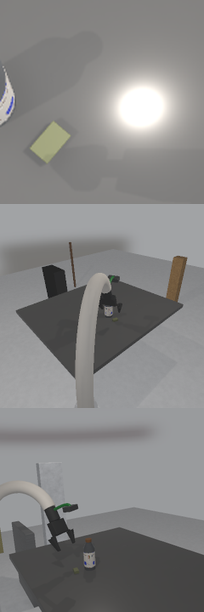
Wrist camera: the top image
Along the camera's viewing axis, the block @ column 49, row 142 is 26.8 cm out.
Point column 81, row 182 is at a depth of 28.2 cm.
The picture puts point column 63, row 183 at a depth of 27.8 cm.
